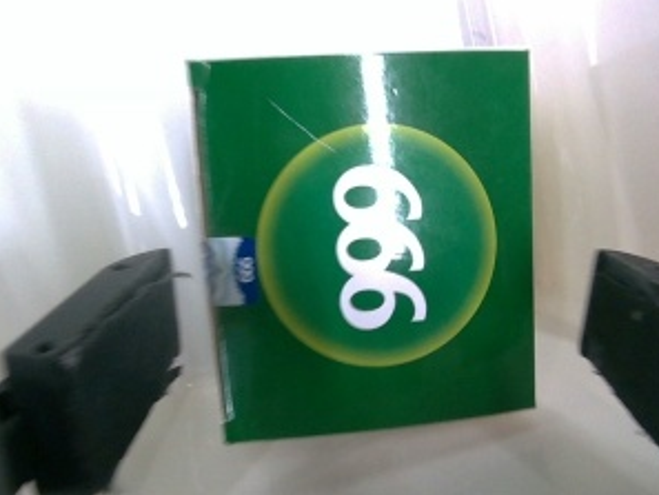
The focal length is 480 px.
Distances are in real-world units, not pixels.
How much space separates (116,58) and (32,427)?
149mm

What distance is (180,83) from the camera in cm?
17.6

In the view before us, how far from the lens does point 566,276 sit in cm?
19.7

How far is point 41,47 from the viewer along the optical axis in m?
0.173

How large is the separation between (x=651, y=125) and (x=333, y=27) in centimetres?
13.5

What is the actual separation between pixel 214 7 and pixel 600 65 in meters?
0.152

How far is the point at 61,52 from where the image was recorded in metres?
0.174

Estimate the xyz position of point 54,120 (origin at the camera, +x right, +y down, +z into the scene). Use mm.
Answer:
(-100, -46, 176)

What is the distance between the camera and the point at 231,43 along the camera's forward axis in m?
0.176

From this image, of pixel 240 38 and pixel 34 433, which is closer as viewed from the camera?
pixel 34 433

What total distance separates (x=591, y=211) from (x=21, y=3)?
23.0 cm

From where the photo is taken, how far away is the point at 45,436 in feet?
0.209

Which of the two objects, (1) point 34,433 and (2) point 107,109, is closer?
(1) point 34,433

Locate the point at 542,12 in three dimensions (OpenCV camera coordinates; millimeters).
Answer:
(84, -92, 186)

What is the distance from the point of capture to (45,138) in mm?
177

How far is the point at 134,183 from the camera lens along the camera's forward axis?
0.591ft

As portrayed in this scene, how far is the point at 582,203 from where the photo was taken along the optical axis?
19.5cm

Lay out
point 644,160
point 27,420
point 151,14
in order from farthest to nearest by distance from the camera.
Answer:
point 644,160, point 151,14, point 27,420

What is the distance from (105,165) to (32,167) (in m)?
0.026

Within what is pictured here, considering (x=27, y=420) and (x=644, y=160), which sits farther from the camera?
(x=644, y=160)

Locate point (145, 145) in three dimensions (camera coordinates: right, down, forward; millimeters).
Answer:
(-68, -38, 179)

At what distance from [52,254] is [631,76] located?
23.7cm

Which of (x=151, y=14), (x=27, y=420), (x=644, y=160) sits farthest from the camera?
(x=644, y=160)
